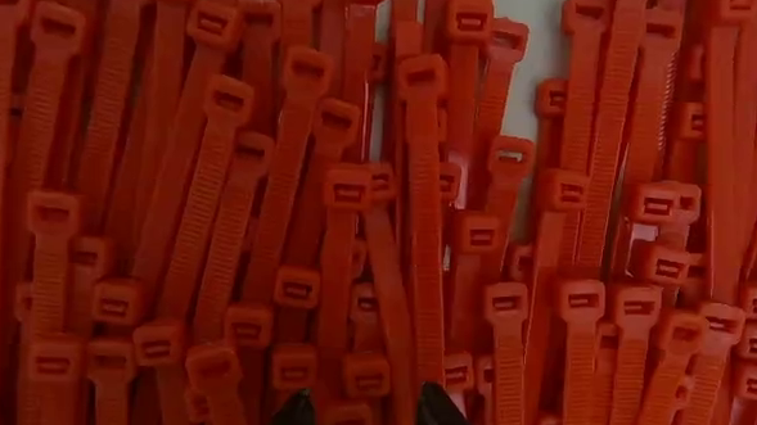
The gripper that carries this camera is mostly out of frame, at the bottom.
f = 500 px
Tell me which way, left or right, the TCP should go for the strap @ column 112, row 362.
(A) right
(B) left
(B) left
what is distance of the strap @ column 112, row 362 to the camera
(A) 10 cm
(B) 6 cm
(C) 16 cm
(A) 10 cm
